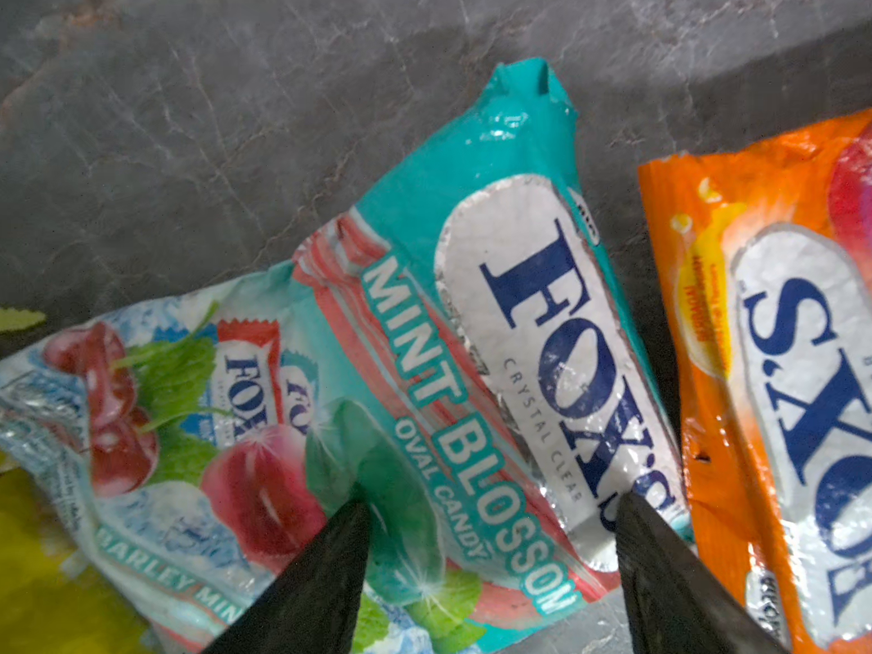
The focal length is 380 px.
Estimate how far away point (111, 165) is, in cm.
10.6
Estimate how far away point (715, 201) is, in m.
0.074
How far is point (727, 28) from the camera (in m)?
0.095
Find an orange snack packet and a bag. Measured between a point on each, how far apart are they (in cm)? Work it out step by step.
Orange snack packet: at (844, 242), depth ~ 7.5 cm
Bag: at (420, 371), depth ~ 7.8 cm
Gap in the image plane ~ 8.8 cm
Depth gap = 7.8 - 7.5 = 0.3 cm
Distance = sqrt(gap in the image plane**2 + depth gap**2) = sqrt(8.8**2 + 0.3**2) = 8.8 cm
